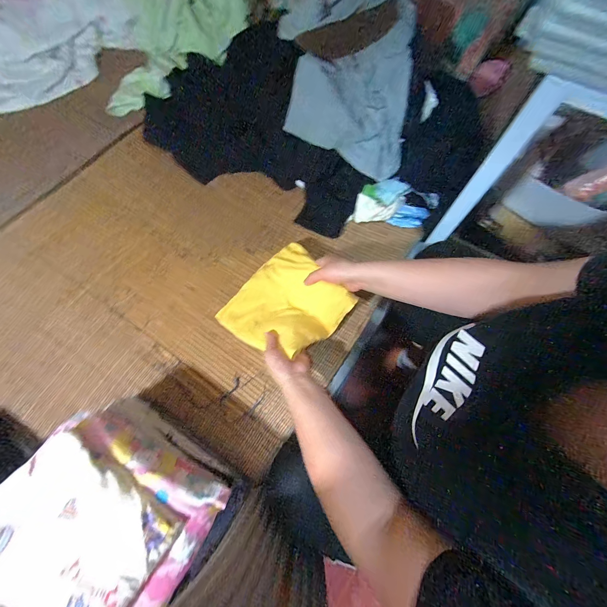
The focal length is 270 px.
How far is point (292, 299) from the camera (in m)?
0.475
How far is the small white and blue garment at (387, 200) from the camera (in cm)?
56.1
